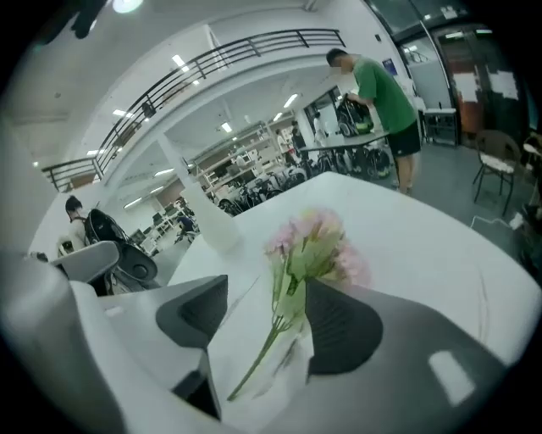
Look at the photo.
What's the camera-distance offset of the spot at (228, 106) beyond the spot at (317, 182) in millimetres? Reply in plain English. About 2165mm.
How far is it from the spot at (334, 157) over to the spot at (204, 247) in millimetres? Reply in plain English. Just about 2271mm.
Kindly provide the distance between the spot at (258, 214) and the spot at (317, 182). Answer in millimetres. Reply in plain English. Roughly 256mm in a straight line.
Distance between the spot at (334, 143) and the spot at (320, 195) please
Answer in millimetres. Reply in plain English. I'd say 1099mm.
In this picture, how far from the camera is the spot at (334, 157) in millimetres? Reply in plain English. The spot at (334, 157) sits about 1904mm away.
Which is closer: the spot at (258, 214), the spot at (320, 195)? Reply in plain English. Looks like the spot at (320, 195).
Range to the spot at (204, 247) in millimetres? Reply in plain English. The depth is 443mm.
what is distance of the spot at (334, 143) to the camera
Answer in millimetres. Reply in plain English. The camera is 1107mm from the spot at (334, 143).
